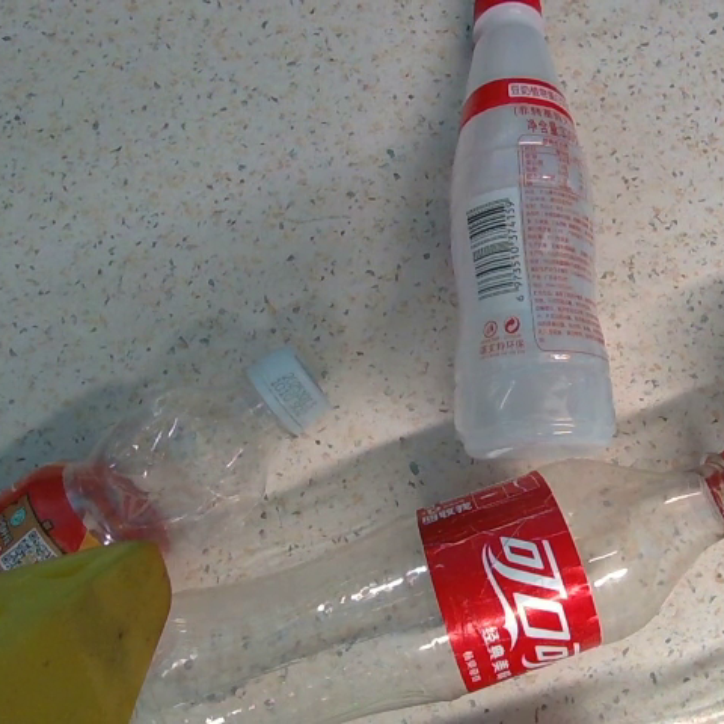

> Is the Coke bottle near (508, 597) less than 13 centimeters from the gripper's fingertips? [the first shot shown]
Yes
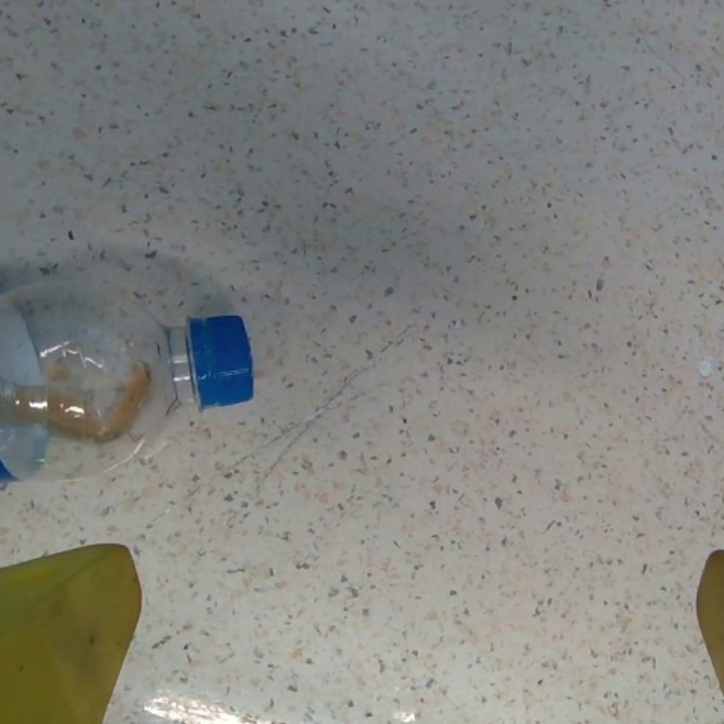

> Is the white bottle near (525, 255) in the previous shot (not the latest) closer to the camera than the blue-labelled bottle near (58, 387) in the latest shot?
No
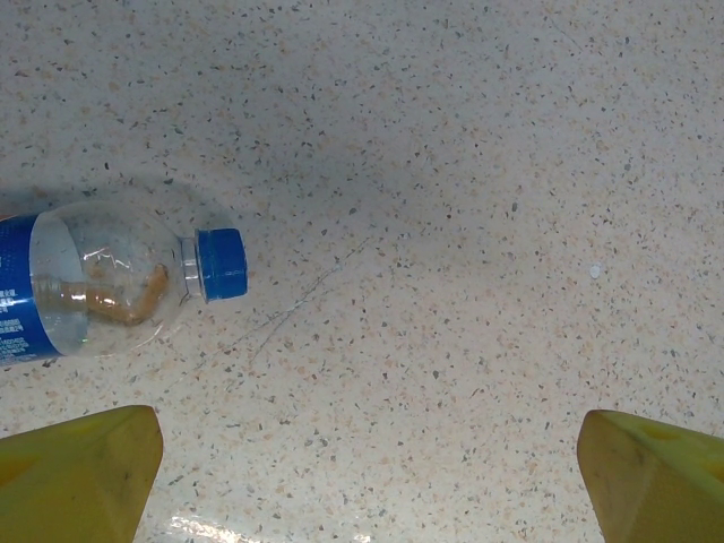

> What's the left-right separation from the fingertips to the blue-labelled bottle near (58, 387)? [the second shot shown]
10.2 centimeters to the left
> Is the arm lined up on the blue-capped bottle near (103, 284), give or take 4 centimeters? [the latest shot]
No
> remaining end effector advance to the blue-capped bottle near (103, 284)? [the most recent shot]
7.2 centimeters
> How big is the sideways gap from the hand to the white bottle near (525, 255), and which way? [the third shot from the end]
2.3 centimeters to the right
